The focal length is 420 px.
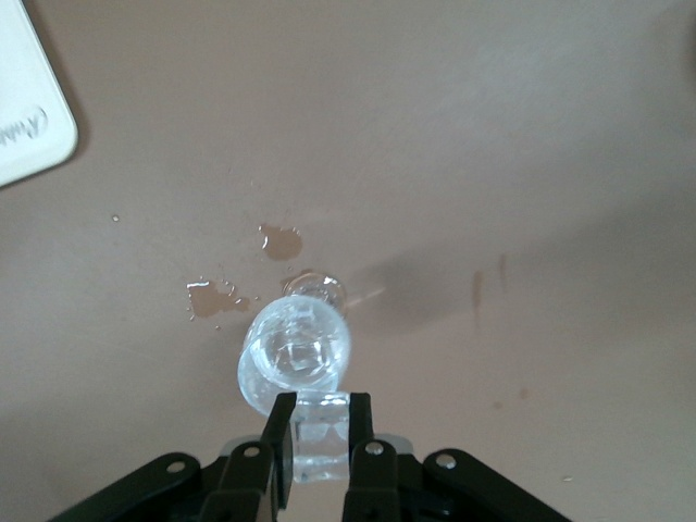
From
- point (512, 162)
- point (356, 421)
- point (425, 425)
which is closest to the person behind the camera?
point (356, 421)

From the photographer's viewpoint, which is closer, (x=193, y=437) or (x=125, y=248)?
(x=125, y=248)

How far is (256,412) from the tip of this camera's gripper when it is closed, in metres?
0.346

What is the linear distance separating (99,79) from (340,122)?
0.829ft

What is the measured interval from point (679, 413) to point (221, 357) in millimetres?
519

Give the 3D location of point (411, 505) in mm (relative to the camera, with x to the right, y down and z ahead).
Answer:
(16, 62, 106)

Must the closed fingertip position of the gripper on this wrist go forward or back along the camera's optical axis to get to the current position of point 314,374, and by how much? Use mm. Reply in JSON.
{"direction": "forward", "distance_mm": 225}

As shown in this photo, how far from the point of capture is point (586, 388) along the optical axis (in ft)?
1.535

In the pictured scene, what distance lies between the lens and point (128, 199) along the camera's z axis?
0.446 metres

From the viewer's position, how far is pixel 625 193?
0.437 metres

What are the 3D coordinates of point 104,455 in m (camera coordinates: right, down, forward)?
(-0.287, 0.225, 0.487)

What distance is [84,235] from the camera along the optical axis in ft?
1.483

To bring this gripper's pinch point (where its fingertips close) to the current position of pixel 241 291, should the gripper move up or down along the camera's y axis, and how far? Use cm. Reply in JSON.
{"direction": "up", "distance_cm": 2.8}

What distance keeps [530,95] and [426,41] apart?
11.8cm

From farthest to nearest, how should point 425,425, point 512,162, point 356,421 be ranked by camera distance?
point 425,425 → point 512,162 → point 356,421

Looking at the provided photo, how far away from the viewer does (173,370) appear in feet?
1.547

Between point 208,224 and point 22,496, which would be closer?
point 208,224

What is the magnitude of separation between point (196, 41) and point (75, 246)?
253 mm

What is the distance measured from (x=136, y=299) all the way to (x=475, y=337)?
0.376m

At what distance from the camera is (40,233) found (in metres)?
0.452

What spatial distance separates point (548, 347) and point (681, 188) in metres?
0.215

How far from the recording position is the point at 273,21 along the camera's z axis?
420 millimetres

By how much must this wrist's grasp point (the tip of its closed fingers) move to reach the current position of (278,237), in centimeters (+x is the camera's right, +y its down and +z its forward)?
(-6.5, -8.7, 28.6)

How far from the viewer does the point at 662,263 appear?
44.7cm

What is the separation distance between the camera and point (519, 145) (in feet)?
1.420

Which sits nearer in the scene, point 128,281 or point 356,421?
point 356,421

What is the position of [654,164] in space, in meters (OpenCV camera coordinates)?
(0.315, -0.102, 0.433)
